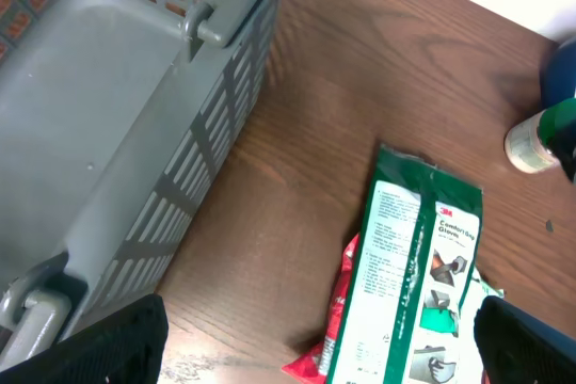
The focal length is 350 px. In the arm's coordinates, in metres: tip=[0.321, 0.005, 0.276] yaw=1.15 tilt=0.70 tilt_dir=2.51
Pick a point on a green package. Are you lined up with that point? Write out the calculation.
Green package: at (397, 346)
Spot straight below the gripper: (269, 282)
Error right in the image ≈ 0.122 m
Error up in the image ≈ -0.056 m
Image right, in the arm's axes = (cos(yaw), sin(yaw)) = (cos(1.15), sin(1.15)) = (0.408, 0.913)
Image up, in the arm's axes = (-sin(yaw), cos(yaw)) = (-0.913, 0.408)
Move = error right × image right + error up × image up = 0.122 × (0.408, 0.913) + (-0.056) × (-0.913, 0.408) = (0.101, 0.089) m
Goal = tip + move = (0.321, 0.005) + (0.101, 0.089) = (0.422, 0.094) m
Distance to move = √(0.101² + 0.089²) = 0.135 m
Lined up (within 0.02 m)? 0.135 ≥ 0.02, so no
